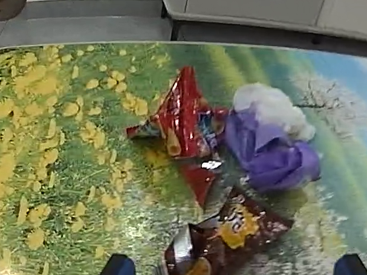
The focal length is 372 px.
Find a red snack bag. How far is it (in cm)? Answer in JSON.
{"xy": [181, 124], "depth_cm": 24.8}
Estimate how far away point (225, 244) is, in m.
0.203
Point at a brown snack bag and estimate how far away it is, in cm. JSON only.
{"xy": [217, 257], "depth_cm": 20.0}
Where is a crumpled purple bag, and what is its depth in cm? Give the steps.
Location: (271, 148)
Endpoints: (250, 183), (283, 130)
Span in the image = √((283 - 250)² + (183 - 130)²) = 62 px
Actual span ≈ 4.4 cm
Distance from the camera = focal length · actual span / span in the image = 372 · 4.4 / 62 = 26.4 cm
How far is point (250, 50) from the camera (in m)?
0.449
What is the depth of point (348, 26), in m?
1.585
